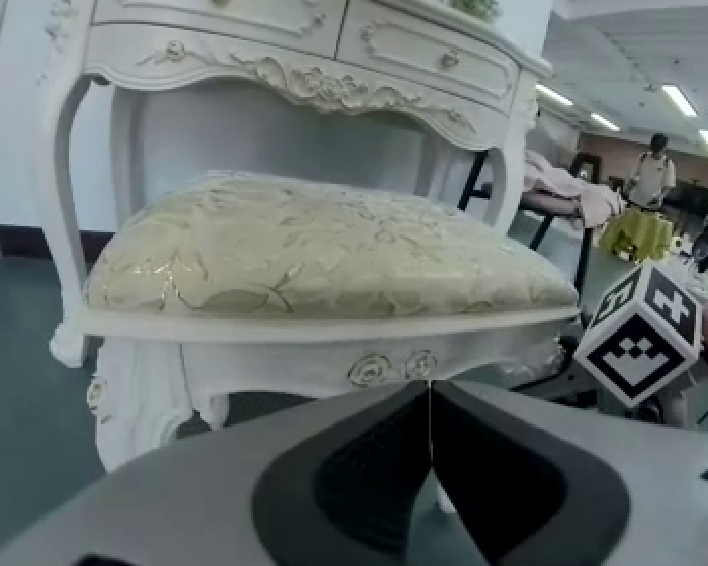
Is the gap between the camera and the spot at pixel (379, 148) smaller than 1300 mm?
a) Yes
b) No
a
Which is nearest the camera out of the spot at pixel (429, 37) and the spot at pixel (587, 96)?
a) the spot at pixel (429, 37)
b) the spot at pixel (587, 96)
a
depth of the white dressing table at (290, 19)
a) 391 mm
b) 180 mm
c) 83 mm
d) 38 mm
a
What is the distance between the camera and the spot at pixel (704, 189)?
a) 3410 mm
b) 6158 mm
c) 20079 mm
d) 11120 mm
a
